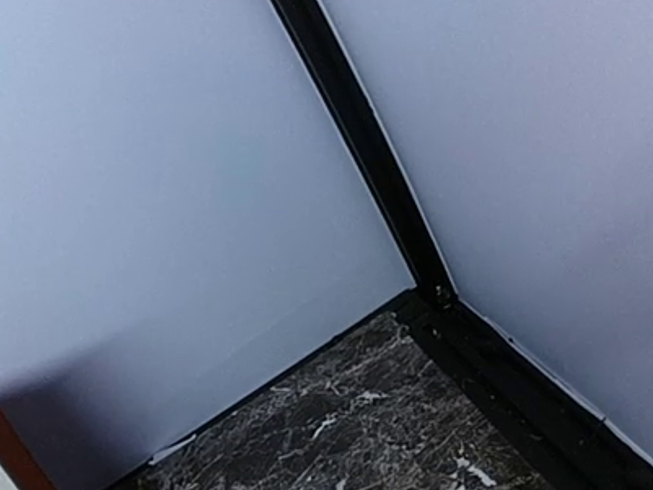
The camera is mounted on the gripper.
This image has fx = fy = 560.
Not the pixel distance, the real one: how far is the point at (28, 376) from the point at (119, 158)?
0.239m.
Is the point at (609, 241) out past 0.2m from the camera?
Yes.
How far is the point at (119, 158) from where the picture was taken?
0.467m.
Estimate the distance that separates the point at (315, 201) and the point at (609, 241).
0.319m.
